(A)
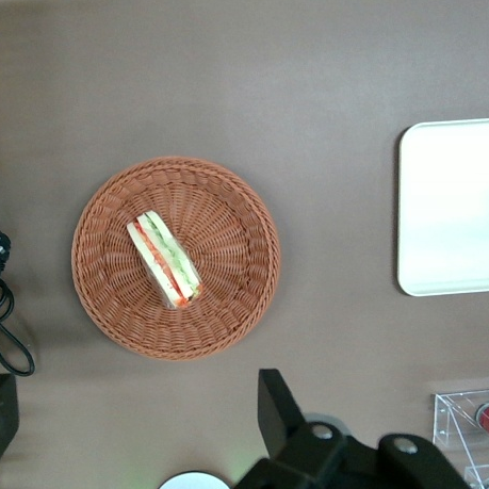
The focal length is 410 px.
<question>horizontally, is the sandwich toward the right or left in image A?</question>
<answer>Left</answer>
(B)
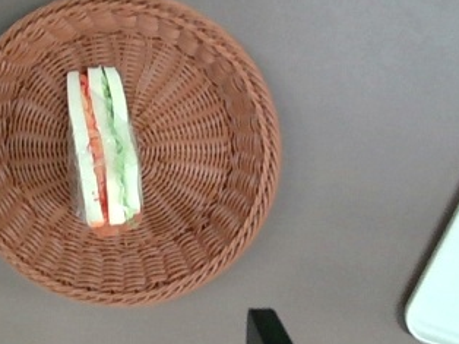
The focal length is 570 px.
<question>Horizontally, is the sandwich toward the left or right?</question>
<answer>Left</answer>
